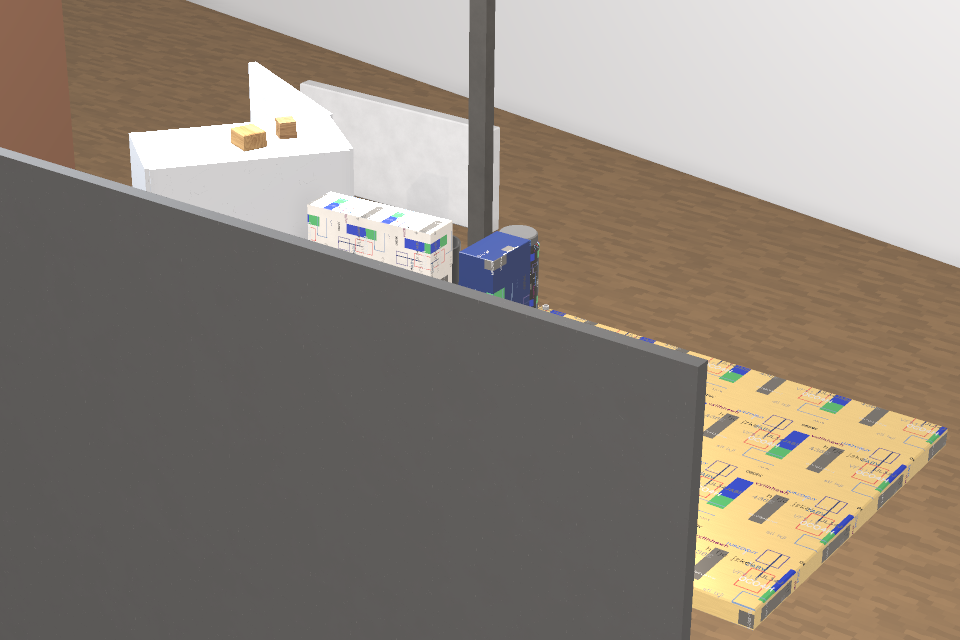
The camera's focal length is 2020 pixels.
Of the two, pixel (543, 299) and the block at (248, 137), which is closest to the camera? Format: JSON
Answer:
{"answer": "block at (248, 137)"}
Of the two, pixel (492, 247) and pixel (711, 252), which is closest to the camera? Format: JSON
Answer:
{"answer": "pixel (492, 247)"}
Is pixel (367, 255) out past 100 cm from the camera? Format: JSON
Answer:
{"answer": true}
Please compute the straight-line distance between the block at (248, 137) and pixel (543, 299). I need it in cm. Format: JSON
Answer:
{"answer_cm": 255}
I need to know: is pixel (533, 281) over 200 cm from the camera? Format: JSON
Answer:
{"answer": true}
